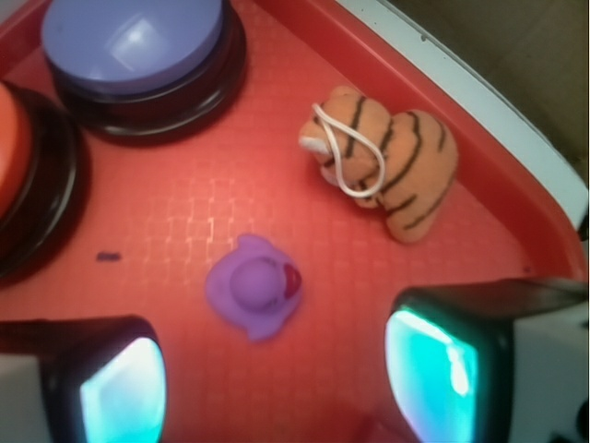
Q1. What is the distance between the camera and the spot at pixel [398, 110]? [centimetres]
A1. Close to 13.7 centimetres.

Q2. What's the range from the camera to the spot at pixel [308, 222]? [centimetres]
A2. Estimated at 12.9 centimetres.

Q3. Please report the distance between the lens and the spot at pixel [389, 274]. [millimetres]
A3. I'd estimate 127 millimetres.

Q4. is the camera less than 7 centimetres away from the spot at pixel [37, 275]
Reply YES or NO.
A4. NO.

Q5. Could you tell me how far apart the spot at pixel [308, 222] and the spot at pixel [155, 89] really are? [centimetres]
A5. The distance is about 7.8 centimetres.

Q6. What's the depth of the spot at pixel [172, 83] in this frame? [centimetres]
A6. Somewhere near 10.9 centimetres.

